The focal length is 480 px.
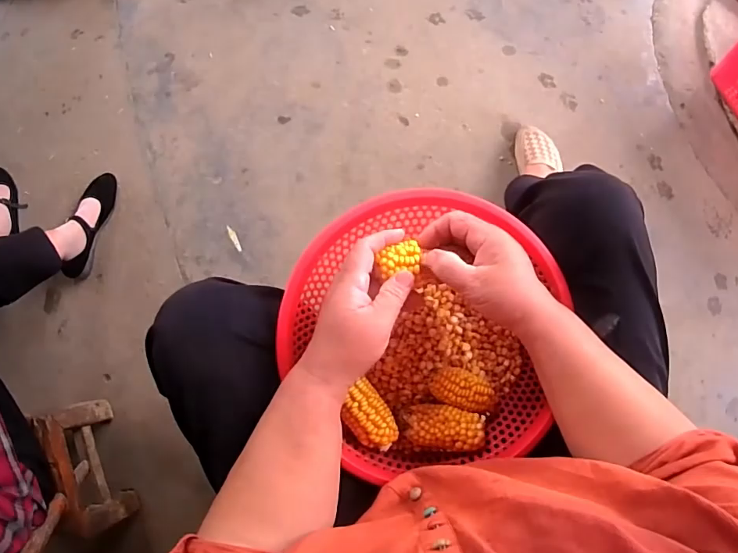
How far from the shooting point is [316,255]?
48.3cm

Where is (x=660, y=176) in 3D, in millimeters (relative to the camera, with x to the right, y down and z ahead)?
(684, -211, 966)

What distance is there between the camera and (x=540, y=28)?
1027 mm

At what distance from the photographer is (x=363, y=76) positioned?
3.278ft

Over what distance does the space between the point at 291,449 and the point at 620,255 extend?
0.356 metres

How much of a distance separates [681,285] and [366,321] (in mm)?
883

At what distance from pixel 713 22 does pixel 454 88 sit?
0.891 metres

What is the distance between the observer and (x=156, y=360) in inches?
18.08

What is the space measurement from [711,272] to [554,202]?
0.730m

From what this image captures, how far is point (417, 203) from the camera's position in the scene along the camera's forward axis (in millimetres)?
486

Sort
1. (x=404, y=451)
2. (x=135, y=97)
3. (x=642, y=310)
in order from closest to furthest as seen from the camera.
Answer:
(x=642, y=310) → (x=404, y=451) → (x=135, y=97)

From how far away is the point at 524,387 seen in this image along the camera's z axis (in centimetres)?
51.4

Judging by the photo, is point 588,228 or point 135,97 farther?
point 135,97

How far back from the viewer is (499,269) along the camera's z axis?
409 millimetres

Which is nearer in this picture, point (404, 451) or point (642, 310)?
point (642, 310)

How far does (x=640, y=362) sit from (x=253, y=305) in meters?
0.401

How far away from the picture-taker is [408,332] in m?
0.516

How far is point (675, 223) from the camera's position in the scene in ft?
3.124

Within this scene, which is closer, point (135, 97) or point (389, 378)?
point (389, 378)

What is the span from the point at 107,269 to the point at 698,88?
5.061 ft

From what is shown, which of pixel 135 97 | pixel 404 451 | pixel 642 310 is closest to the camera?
pixel 642 310

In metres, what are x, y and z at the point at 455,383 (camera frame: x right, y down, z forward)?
(0.088, 0.113, 0.490)

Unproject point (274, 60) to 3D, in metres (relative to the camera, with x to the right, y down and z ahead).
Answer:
(-0.223, -0.489, 1.010)
